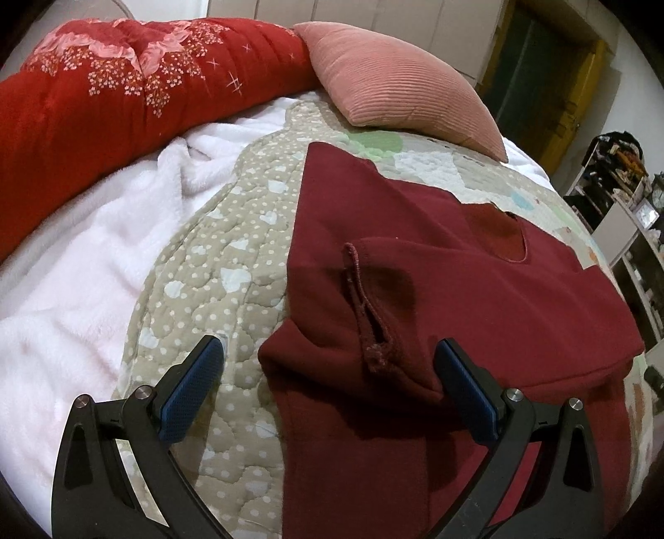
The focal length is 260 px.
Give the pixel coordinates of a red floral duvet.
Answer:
(104, 95)

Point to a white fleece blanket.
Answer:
(75, 265)

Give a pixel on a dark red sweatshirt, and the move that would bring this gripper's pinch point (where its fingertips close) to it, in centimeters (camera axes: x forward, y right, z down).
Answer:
[448, 299], offset (-1.2, 6.1, -2.1)

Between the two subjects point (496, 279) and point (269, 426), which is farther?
point (496, 279)

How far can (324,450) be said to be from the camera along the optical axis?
0.084 meters

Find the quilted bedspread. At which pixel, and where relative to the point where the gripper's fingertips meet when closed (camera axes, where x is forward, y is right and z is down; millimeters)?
(233, 265), offset (13, -56, -38)

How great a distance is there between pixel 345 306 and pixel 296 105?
361 millimetres

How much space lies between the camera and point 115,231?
14.5 cm

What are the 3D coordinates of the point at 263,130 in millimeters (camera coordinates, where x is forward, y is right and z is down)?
(278, -80, -175)

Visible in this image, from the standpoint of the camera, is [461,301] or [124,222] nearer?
[461,301]

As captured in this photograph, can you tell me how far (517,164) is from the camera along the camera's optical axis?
0.499 meters

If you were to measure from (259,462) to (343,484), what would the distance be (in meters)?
0.036

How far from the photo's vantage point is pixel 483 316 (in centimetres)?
11.8

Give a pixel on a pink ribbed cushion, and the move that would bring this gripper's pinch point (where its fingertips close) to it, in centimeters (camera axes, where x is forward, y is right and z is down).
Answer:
[399,79], offset (13.6, 9.7, -29.6)

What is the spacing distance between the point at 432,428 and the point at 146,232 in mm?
202

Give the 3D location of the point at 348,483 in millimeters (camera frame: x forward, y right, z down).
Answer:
(76, 8, 85)

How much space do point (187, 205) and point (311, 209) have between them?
3.86 inches

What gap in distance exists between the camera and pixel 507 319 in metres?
0.120

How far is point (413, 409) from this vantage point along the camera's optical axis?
0.092 metres

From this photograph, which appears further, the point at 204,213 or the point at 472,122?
the point at 472,122

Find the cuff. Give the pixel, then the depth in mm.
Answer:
(369,307), 105 mm

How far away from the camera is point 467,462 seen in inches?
3.18

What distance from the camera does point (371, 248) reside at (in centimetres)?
11.9
